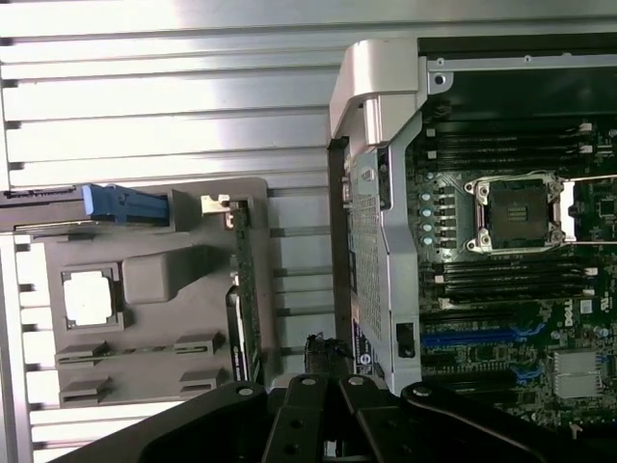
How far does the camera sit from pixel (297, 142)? 37.6 centimeters
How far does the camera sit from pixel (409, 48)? 20.7 centimeters
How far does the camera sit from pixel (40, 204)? 21.8 centimeters
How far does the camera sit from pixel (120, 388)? 37.0 centimeters
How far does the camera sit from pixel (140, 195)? 27.8 centimeters
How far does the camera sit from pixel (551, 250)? 36.1 centimeters
